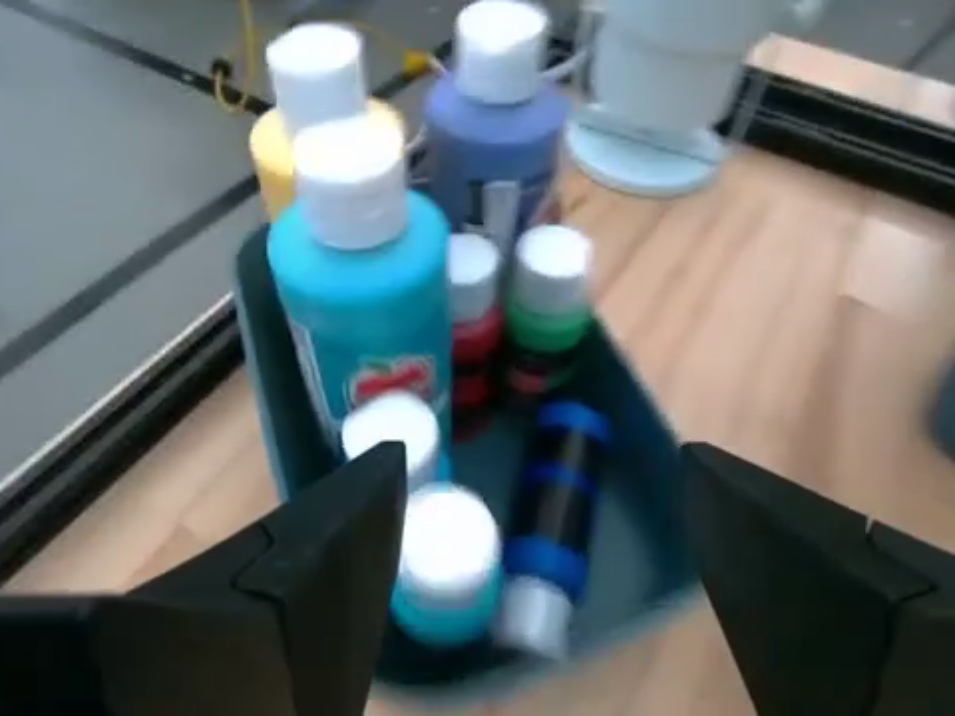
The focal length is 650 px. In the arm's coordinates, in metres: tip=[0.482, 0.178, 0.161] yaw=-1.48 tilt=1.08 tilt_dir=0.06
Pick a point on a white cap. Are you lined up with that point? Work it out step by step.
White cap: pixel (512, 52)
Where the gripper would land if it went straight down: below the image
Error right in the image ≈ -0.003 m
Error up in the image ≈ 0.142 m
Image right, in the arm's axes = (cos(yaw), sin(yaw)) = (cos(-1.48), sin(-1.48)) = (0.091, -0.996)
Image up, in the arm's axes = (-sin(yaw), cos(yaw)) = (0.996, 0.091)
Move = error right * image right + error up * image up = -0.003 * (0.091, -0.996) + 0.142 * (0.996, 0.091) = (0.141, 0.016) m
New position = tip + move = (0.482, 0.178) + (0.141, 0.016) = (0.623, 0.194) m
Distance to move = sqrt(0.141^2 + 0.016^2) = 0.142 m
Lined up (within 0.02 m)? 0.142 >= 0.02, so no
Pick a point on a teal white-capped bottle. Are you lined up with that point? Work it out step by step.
Teal white-capped bottle: pixel (357, 239)
Where the gripper would land if it went straight down: below the image
Error right in the image ≈ -0.043 m
Error up in the image ≈ 0.070 m
Image right, in the arm's axes = (cos(yaw), sin(yaw)) = (cos(-1.48), sin(-1.48)) = (0.091, -0.996)
Image up, in the arm's axes = (-sin(yaw), cos(yaw)) = (0.996, 0.091)
Move = error right * image right + error up * image up = -0.043 * (0.091, -0.996) + 0.070 * (0.996, 0.091) = (0.066, 0.049) m
New position = tip + move = (0.482, 0.178) + (0.066, 0.049) = (0.548, 0.227) m
Distance to move = sqrt(0.066^2 + 0.049^2) = 0.082 m
Lined up (within 0.02 m)? 0.082 >= 0.02, so no
